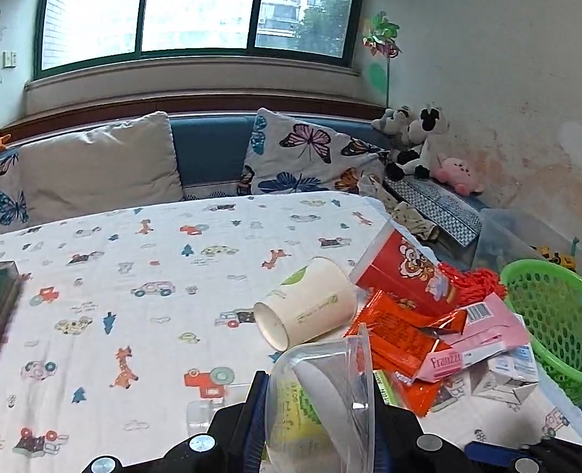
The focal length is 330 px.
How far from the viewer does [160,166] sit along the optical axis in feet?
3.68

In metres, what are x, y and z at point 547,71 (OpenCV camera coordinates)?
(0.905, -0.675, 0.847)

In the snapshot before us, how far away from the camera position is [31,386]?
0.23 metres

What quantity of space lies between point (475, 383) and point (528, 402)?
3.03 inches

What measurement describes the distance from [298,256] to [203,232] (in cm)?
15.3

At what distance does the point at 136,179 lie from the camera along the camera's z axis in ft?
3.49

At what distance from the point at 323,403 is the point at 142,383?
0.23m

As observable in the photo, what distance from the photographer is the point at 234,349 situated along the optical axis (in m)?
0.30

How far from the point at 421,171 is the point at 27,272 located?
1.37 meters

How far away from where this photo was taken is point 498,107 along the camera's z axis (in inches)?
43.33

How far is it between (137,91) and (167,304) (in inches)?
67.93

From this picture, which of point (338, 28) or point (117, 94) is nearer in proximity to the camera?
point (117, 94)

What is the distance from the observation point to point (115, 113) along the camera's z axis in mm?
1331

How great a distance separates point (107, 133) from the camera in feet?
3.34

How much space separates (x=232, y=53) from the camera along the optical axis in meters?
1.85

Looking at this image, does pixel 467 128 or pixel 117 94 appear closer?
pixel 467 128

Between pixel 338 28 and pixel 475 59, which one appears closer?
pixel 475 59

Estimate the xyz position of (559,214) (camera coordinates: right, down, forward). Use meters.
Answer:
(0.928, -0.130, 0.891)

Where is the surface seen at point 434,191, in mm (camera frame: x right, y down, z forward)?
(574, -201, 1265)

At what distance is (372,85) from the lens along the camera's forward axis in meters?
1.81

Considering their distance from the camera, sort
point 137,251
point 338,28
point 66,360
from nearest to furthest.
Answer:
1. point 66,360
2. point 137,251
3. point 338,28

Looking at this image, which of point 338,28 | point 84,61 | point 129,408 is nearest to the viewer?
point 129,408

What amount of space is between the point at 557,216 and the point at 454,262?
1.450ft
